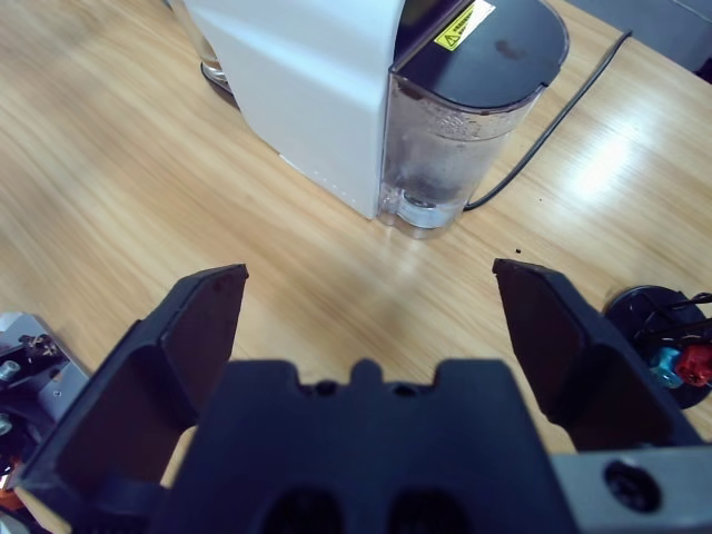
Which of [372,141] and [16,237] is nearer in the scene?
[372,141]

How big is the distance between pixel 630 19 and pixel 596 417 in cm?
218.2

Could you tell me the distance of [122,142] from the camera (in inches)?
13.85

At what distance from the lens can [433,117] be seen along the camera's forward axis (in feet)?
0.59

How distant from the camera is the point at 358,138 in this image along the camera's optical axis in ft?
0.75

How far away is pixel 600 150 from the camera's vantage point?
0.36 metres

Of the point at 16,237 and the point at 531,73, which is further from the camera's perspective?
the point at 16,237

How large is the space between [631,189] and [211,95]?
468 millimetres

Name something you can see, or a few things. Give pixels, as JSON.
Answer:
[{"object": "black cable", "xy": [557, 122]}]

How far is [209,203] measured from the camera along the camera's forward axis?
333 millimetres

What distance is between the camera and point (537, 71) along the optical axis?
6.78 inches

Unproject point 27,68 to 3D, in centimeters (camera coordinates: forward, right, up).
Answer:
(38.4, -41.9, 26.6)

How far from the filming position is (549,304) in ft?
0.28

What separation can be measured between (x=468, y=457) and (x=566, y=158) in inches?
15.79

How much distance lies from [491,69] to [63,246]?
1.297ft

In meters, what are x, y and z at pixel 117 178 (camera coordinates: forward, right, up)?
(0.339, -0.257, 0.108)

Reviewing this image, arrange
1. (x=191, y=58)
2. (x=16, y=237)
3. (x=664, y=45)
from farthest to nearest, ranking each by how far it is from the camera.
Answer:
1. (x=664, y=45)
2. (x=191, y=58)
3. (x=16, y=237)

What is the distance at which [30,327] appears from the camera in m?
0.29
